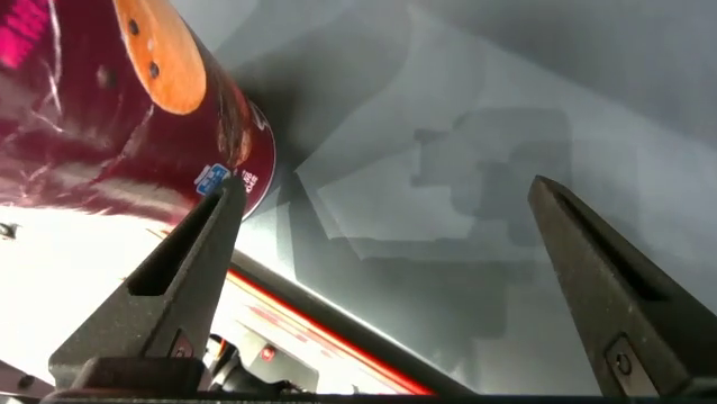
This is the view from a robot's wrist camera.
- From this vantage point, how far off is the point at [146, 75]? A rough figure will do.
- Approximately 8 centimetres.
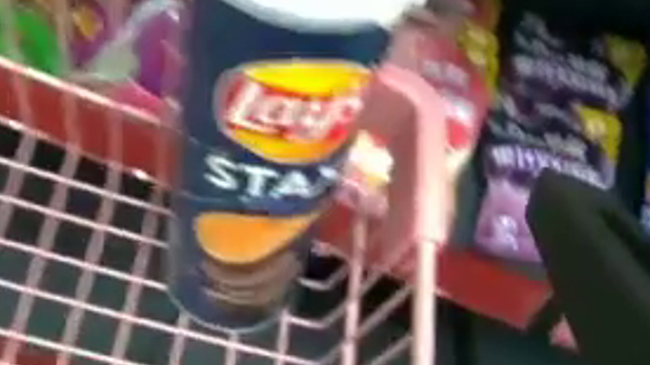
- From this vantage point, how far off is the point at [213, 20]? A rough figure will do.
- Approximately 21 centimetres.
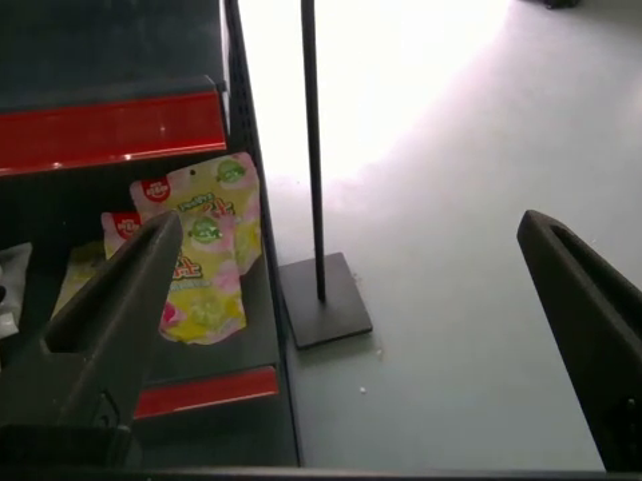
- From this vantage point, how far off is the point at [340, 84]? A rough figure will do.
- Approximately 192 centimetres.
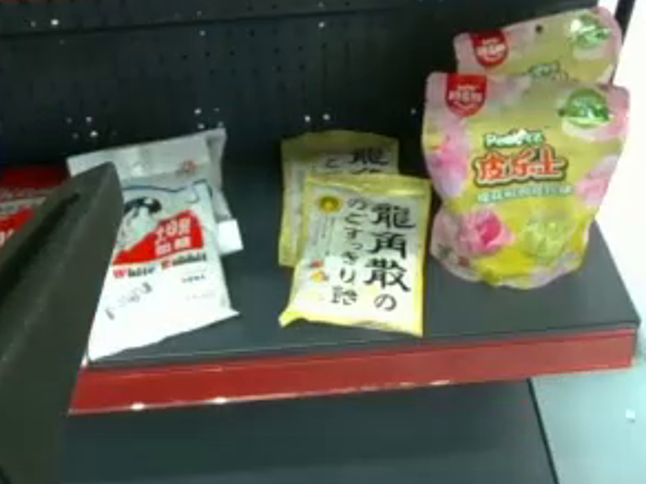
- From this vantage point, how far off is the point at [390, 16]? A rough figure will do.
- Approximately 74 centimetres.
